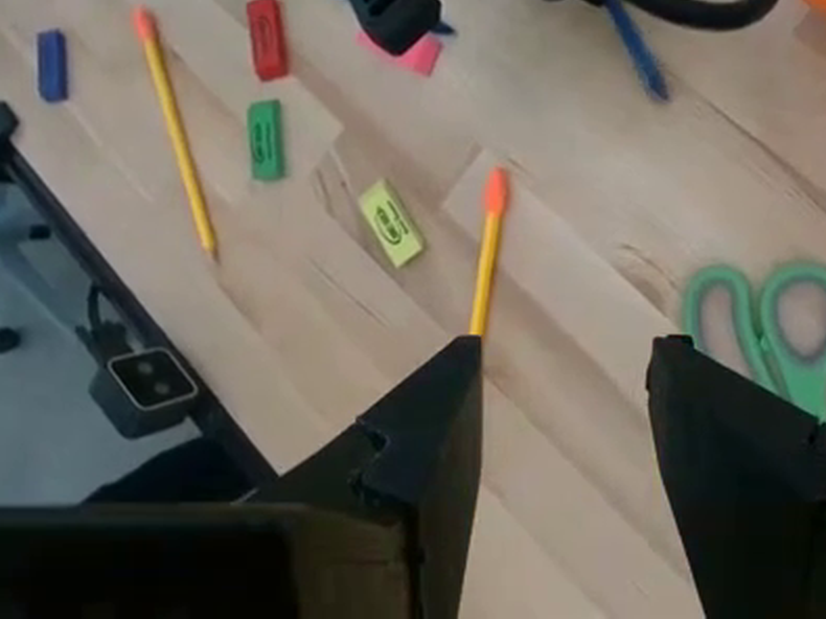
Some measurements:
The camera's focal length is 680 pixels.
> If the arm was aimed at the red eraser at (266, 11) but stopped at the scissors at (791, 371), on which side of its target did it miss, left or right?
right
> If you cut the photo in half but wanted to keep the red eraser, which half would you keep, right or left?
left
> In image coordinates where y increases downward, which object has the smaller y value: the red eraser or the scissors?
the red eraser
> In pixel coordinates where y counts downward from the top row, which of the red eraser or the scissors has the smaller y value?
the red eraser
> Would the scissors get closer to the centre if the camera's view shifted right?
yes
